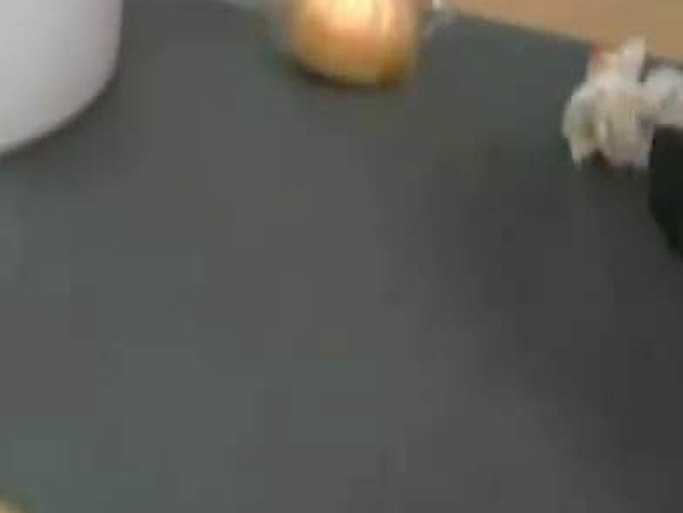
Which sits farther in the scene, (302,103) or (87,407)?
(302,103)

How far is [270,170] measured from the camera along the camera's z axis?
41.7cm

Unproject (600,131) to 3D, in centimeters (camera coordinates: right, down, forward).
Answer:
(12.6, -4.7, 43.3)

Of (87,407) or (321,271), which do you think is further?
(321,271)

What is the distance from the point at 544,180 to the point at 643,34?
176 mm

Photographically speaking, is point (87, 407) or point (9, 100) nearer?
point (87, 407)

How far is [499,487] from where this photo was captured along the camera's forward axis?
11.57 inches

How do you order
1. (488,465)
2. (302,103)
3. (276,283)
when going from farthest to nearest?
(302,103), (276,283), (488,465)

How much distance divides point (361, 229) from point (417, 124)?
0.278ft

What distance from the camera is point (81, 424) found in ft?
0.99

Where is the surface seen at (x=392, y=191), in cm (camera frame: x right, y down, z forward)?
(2.4, -2.4, 41.3)

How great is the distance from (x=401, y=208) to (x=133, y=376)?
5.67 inches

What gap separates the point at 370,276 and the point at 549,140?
0.14 metres

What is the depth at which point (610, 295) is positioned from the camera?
368 millimetres

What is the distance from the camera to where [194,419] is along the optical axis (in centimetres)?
30.8

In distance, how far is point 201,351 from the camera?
33.1cm

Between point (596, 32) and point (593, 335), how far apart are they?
0.25 meters

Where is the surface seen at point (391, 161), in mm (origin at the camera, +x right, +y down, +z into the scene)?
(24, -36, 429)

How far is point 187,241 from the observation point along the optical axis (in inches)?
14.77

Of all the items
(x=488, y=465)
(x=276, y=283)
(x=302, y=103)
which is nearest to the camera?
(x=488, y=465)

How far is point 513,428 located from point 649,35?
311 millimetres

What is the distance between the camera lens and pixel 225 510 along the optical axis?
11.10 inches

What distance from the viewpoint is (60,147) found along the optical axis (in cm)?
41.6
